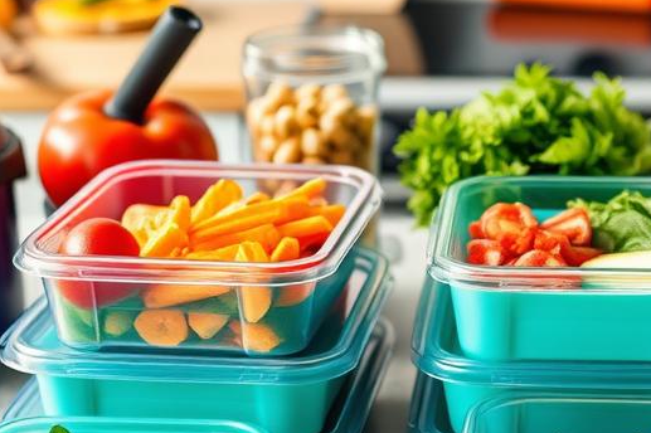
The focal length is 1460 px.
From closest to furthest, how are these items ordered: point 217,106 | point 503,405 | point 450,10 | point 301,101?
1. point 503,405
2. point 301,101
3. point 217,106
4. point 450,10

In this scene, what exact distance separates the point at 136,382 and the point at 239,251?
0.45 feet

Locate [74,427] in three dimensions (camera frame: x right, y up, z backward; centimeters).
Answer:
(-19, -16, -116)

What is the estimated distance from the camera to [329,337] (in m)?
1.22

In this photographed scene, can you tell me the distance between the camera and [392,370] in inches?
58.4

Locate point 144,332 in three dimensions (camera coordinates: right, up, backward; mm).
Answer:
(-143, -93, -1184)

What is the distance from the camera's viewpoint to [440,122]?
1460 mm

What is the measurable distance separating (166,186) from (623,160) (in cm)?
46

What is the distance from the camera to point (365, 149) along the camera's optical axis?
5.27ft

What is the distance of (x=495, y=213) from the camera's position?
1244mm

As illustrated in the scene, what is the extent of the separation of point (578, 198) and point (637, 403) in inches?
11.4

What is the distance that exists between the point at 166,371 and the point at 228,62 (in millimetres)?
1593

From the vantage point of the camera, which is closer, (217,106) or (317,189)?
(317,189)

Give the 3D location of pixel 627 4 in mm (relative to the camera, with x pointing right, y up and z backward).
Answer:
(627, 442, -3008)

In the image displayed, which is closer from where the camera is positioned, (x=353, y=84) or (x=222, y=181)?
(x=222, y=181)

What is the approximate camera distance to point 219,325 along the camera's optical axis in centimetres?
117

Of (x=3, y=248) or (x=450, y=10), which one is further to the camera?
(x=450, y=10)

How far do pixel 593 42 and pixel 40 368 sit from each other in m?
1.89

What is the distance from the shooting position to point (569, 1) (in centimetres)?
306

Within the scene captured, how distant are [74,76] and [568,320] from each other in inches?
66.4

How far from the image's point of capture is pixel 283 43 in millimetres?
1693

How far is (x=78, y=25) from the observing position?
292cm

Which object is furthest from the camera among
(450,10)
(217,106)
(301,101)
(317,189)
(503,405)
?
(450,10)
